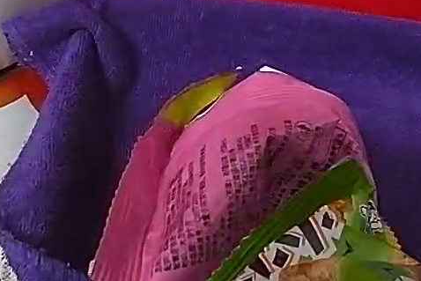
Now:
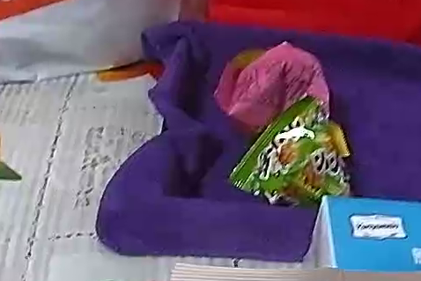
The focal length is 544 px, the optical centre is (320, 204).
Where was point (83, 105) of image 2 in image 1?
out of view
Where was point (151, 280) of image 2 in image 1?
out of view
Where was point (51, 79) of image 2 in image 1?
out of view
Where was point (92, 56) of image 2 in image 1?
out of view
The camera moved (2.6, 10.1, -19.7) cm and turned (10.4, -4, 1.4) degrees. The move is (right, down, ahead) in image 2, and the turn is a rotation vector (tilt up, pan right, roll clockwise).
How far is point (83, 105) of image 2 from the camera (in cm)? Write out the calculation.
In image 1: out of view, so can't triangulate
Estimated depth ≈ 37.5 cm
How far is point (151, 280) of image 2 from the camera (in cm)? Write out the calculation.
In image 1: out of view, so can't triangulate
Estimated depth ≈ 28.7 cm
